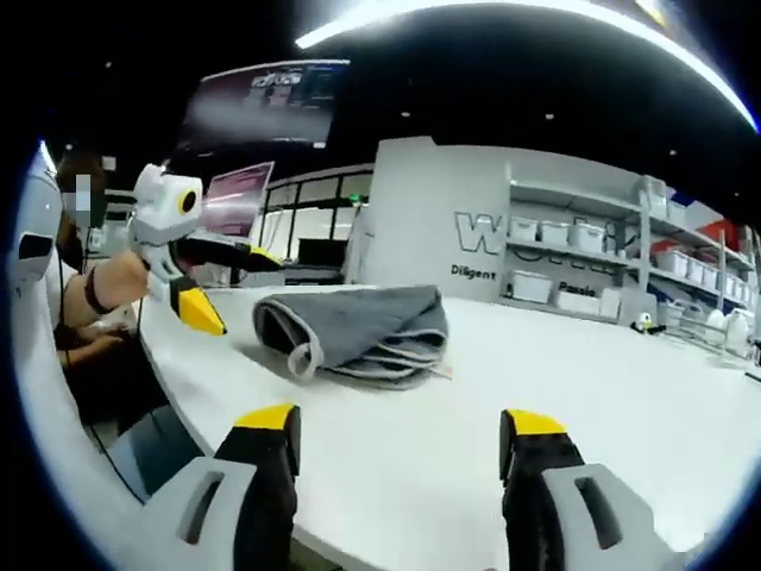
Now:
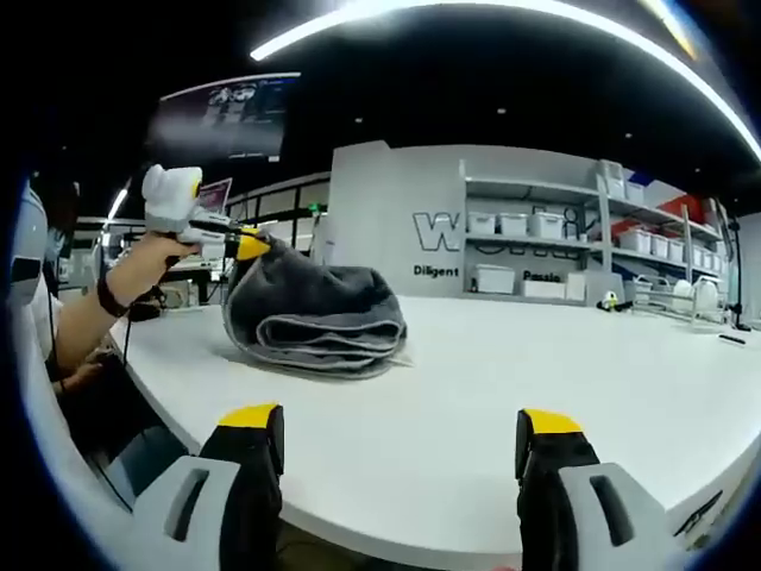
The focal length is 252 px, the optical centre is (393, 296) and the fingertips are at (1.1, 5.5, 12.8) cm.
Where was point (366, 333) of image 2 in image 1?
[410, 341]
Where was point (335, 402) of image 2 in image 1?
[366, 411]
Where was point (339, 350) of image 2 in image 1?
[378, 356]
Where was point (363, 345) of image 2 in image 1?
[405, 354]
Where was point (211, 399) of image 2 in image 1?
[228, 395]
